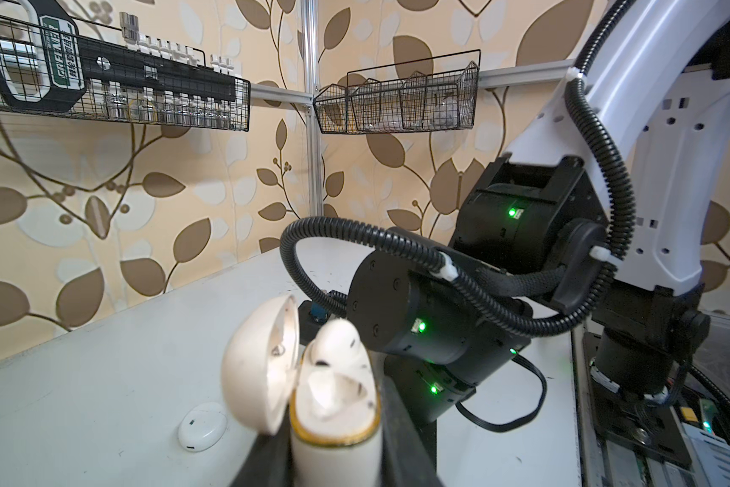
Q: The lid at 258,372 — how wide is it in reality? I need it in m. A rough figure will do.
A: Approx. 0.02 meters
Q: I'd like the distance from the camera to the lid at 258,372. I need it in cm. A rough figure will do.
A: Approx. 7 centimeters
